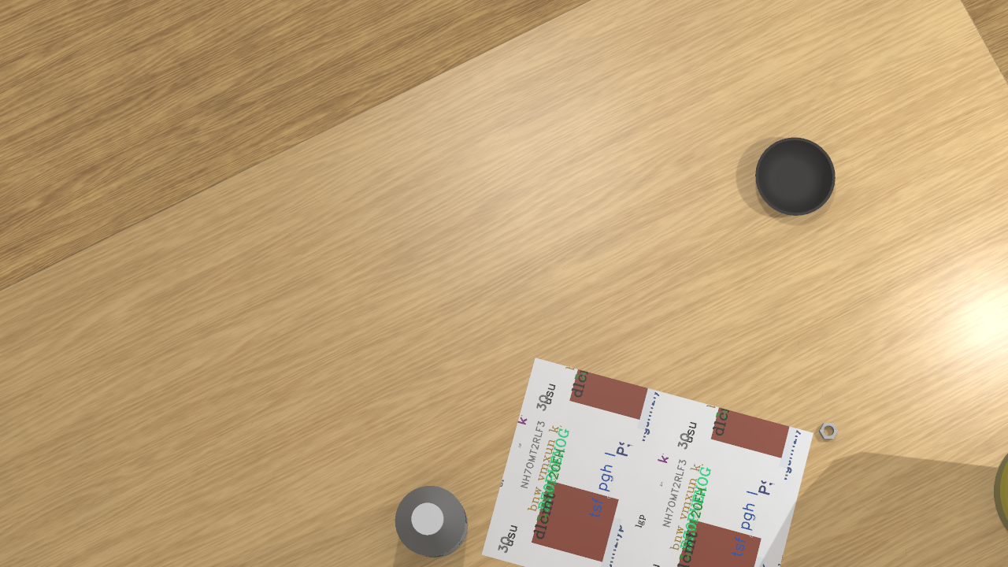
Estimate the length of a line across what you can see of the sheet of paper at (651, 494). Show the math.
Physical size ≈ 29.7 cm
Endpoints: (509, 456), (788, 532)
Apparent size = √((788 − 509)² + (532 − 456)²) = 289 px
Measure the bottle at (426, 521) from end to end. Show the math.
Physical size ≈ 6.9 cm
Endpoints: (395, 521), (467, 521)
Apparent size = 467 − 395 = 72 px
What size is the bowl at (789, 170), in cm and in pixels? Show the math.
Physical size ≈ 8.3 cm
Endpoints: (767, 148), (823, 204)
Apparent size = √((823 − 767)² + (204 − 148)²) = 79 px
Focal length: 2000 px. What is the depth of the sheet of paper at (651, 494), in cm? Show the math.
Distance from the camera = focal length × physical size / apparent size = 2000 × 29.7 / 289 = 205.5 cm
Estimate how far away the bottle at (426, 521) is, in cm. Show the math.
Distance from the camera = focal length × physical size / apparent size = 2000 × 6.9 / 72 = 191.7 cm
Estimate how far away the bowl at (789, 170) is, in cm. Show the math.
Distance from the camera = focal length × physical size / apparent size = 2000 × 8.3 / 79 = 210.1 cm
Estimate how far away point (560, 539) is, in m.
2.044
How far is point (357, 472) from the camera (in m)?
2.056
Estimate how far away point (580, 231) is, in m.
2.092
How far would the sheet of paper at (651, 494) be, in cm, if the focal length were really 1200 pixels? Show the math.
Distance from the camera = focal length × physical size / apparent size = 1200 × 29.7 / 289 = 123.3 cm
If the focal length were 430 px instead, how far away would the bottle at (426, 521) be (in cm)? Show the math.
Distance from the camera = focal length × physical size / apparent size = 430 × 6.9 / 72 = 41.2 cm
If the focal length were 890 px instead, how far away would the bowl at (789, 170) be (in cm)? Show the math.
Distance from the camera = focal length × physical size / apparent size = 890 × 8.3 / 79 = 93.5 cm
